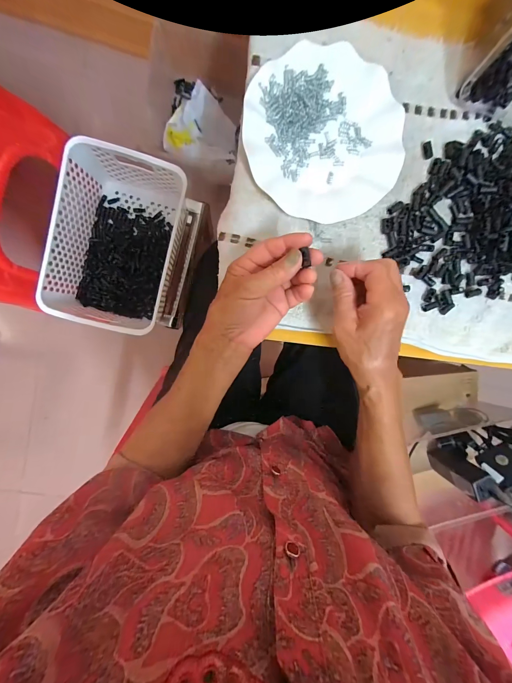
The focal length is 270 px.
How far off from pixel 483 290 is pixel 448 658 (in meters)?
0.378

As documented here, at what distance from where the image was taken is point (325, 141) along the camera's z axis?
1.056 feet

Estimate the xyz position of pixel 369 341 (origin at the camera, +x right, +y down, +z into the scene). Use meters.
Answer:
(0.110, 0.000, 0.258)

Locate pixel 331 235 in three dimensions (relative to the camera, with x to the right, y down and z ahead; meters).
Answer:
(0.095, -0.134, 0.338)

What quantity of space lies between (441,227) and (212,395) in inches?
14.03

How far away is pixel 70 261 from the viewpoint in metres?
0.523

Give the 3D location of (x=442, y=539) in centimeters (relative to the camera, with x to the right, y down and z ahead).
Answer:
(71.2, 75.6, 102.5)

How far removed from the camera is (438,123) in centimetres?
33.6

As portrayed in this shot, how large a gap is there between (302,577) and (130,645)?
0.112m

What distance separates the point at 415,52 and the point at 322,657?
57.8 centimetres

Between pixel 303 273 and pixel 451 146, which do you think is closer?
pixel 303 273

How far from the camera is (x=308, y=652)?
0.495ft

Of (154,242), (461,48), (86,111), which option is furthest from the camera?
(86,111)

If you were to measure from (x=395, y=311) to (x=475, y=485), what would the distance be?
22.91 inches

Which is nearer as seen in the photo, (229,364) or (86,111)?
(229,364)

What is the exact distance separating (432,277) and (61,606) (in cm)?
45.6

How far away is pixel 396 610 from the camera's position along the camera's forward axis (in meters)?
0.186

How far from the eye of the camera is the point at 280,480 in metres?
0.287

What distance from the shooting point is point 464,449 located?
0.651 metres

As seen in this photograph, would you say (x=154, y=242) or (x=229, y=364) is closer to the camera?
(x=229, y=364)

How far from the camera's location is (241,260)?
27.7 centimetres

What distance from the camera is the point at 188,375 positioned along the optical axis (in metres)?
0.297

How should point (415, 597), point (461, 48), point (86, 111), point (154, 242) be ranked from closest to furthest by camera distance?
point (415, 597) < point (461, 48) < point (154, 242) < point (86, 111)
